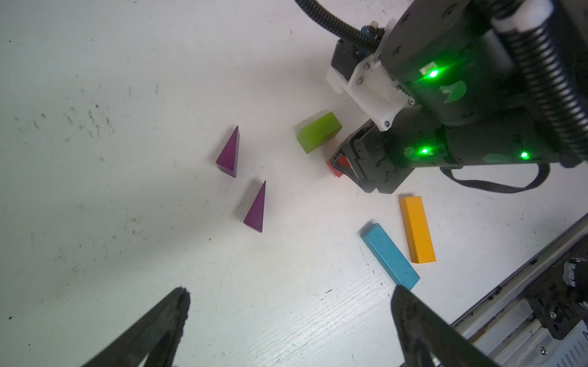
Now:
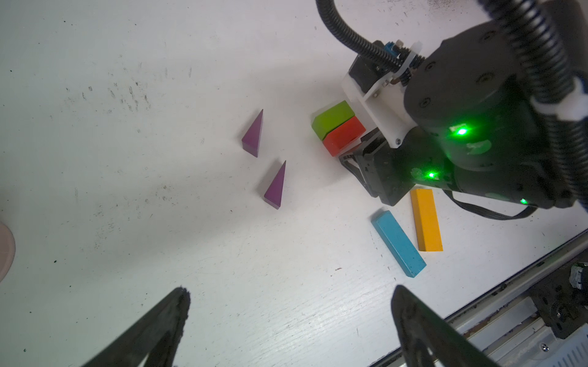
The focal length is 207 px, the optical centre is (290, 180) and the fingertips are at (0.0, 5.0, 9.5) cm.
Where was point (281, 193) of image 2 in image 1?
[262, 214]
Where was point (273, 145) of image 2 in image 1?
[252, 163]
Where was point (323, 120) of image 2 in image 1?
[308, 132]
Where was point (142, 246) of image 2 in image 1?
[112, 289]
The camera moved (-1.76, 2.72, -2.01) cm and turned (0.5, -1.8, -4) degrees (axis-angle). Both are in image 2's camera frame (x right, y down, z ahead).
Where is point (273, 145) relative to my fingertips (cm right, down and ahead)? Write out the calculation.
Match in image 1: (252, 163)
Lens distortion: small, but non-square pixels can throw off triangulation
Depth: about 32.8 cm
Right of the camera: about -2.7 cm
Down from the camera: about -5.2 cm
From the fingertips = (right, down, depth) - fingertips = (-2.7, -5.2, 32.8) - (0.0, 5.0, 9.5) = (-2.7, -10.2, 23.3) cm
Would the fingertips close on that exact spot? no
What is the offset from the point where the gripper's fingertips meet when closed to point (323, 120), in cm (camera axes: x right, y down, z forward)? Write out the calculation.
Match in image 1: (308, 132)
Lens distortion: small
Without the rotation = (308, 132) rotated by (-0.5, 1.8, 4) degrees = (318, 135)
Shift in y = 135 - 120 = 15 px
Pixels from centre = 135 - 180 = -45 px
Depth = (focal length * move down - pixels from centre * move ahead) / shift = (207 * 2.72 - (-45) * (-2.01)) / 15 = (563.04 - 90.45) / 15 = 472.59 / 15 = 31.5 cm
Right of the camera: about 5.1 cm
Down from the camera: about -8.7 cm
From the fingertips = (right, down, depth) - fingertips = (5.1, -8.7, 31.5) - (0.0, 5.0, 9.5) = (5.1, -13.7, 22.0) cm
Would the fingertips close on that exact spot? no
